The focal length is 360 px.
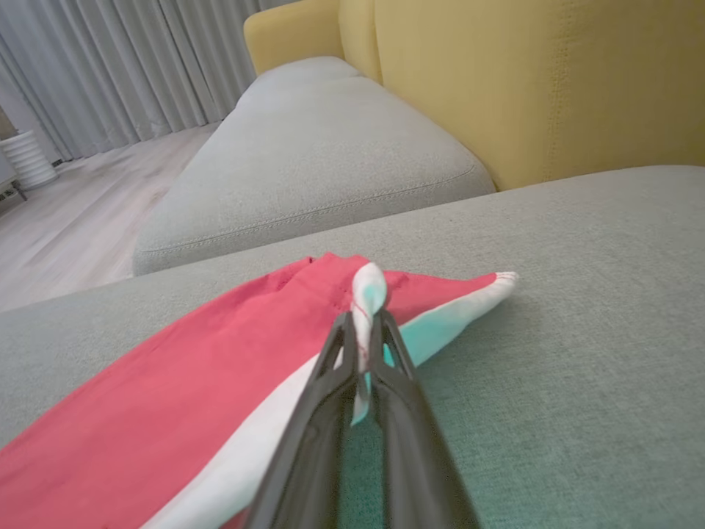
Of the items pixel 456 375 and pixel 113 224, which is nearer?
pixel 456 375

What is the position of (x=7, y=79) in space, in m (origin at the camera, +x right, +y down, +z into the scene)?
(-2.817, -1.513, 2.990)

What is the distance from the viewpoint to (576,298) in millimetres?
206

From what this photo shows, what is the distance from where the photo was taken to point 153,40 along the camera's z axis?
10.131 feet

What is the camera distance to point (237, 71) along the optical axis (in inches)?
129.50

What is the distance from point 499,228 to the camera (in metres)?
0.292

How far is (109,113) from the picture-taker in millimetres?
3303

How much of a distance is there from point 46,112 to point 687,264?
4.353 meters

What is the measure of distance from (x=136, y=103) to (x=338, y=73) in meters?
2.625

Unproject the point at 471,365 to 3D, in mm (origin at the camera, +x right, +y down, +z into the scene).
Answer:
(60, 51, 179)

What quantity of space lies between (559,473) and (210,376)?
0.153 meters

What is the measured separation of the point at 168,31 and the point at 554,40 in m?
3.577

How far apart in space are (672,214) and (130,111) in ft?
13.054

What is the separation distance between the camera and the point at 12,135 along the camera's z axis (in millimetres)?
2695

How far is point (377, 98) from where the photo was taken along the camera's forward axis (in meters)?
0.941

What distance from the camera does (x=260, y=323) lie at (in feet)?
0.594

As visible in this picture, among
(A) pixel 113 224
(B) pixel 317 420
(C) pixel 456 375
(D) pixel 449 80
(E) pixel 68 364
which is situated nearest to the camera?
(B) pixel 317 420

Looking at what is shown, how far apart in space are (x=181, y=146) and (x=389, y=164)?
9.021 ft

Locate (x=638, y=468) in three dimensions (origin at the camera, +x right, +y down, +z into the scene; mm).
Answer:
(109, 78, 127)

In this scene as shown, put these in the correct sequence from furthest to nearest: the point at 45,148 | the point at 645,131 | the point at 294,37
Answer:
the point at 45,148
the point at 294,37
the point at 645,131

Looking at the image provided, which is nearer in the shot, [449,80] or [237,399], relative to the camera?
[237,399]

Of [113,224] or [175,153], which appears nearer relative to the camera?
[113,224]

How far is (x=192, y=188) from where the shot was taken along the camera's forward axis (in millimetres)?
622
